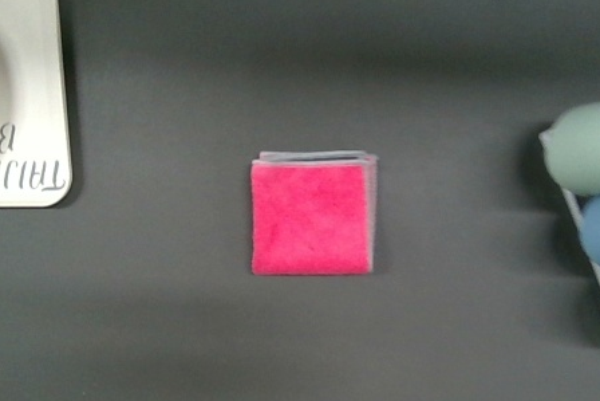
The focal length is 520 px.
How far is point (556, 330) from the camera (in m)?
0.53
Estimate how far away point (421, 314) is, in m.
0.54
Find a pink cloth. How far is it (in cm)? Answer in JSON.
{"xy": [314, 199], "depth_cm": 51.1}
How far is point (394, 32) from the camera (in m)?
0.50
